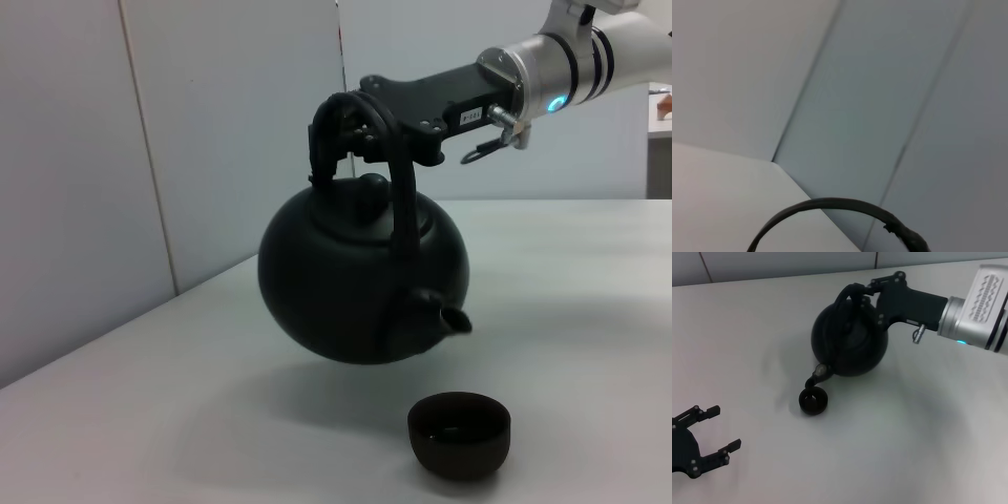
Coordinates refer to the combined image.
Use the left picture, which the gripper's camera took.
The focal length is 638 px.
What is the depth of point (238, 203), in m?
0.736
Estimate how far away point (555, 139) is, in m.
0.832
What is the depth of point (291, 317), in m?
0.350
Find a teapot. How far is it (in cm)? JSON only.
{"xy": [363, 278], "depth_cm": 32.9}
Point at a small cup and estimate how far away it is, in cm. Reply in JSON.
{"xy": [460, 433], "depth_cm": 34.6}
